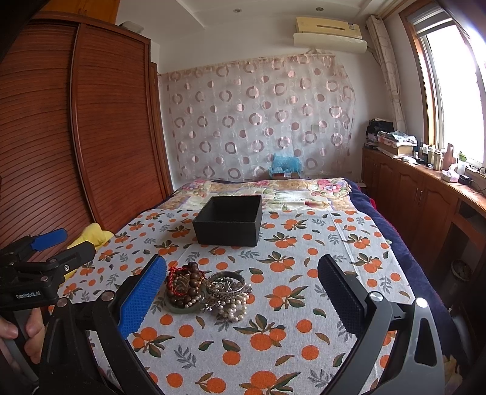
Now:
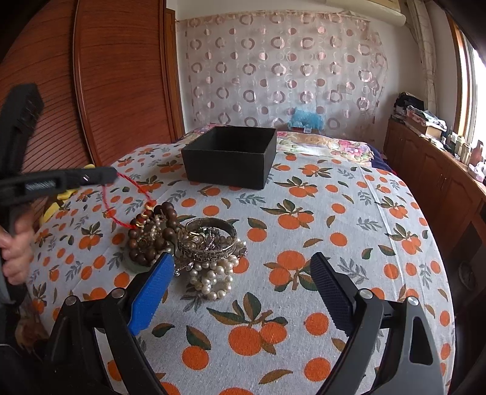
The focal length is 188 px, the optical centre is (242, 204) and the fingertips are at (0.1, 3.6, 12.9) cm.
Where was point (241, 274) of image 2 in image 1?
[251, 304]
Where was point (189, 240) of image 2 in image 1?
[214, 287]
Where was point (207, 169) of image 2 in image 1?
[213, 235]
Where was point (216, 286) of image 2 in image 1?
[237, 313]
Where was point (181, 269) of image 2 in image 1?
[212, 306]
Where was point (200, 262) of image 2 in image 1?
[224, 299]
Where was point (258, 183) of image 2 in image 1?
[252, 242]
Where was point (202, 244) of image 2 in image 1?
[223, 288]
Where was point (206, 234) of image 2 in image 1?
[223, 282]
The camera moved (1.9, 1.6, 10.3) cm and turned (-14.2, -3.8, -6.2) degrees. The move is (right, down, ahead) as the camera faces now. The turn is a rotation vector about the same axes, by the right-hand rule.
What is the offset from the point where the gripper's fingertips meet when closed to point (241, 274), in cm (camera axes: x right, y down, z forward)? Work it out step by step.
Same point in image 1: (251, 304)
Lens distortion: too large to triangulate
Depth ≈ 16.6 cm
Right of the camera ≈ -0.1 cm
Down from the camera ≈ 6.5 cm
From the fingertips = (right, down, depth) − fingertips = (-0.1, 6.5, 16.6) − (0.1, 3.6, 12.9) = (-0.2, 2.9, 3.7) cm
Between the fingers? no
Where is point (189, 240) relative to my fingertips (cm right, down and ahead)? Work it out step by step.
Same point in image 1: (214, 287)
Lens distortion: small
Corrected for the turn = (214, 287) rotated by (14.2, 3.8, 6.2) degrees = (222, 233)
Disparity in x = 222 − 189 = 33 px
Pixels from centre = 222 − 242 = -20 px
Depth = (focal length × move right − pixels from centre × move ahead) / disparity = (188 × 1.9 − (-20) × 10.3) / 33 = (357.2 − (-206)) / 33 = 563.2 / 33 = 17.1 cm
Right of the camera = (x − centre x) × depth / focal length = (189 − 242) × 17.1 / 188 = -4.8 cm
Down from the camera = (y − centre y) × depth / focal length = (240 − 204) × 17.1 / 188 = 3.3 cm
From the fingertips = (right, down, depth) − fingertips = (-4.8, 3.3, 17.1) − (0.1, 3.6, 12.9) = (-4.9, -0.3, 4.2) cm
Between the fingers? no
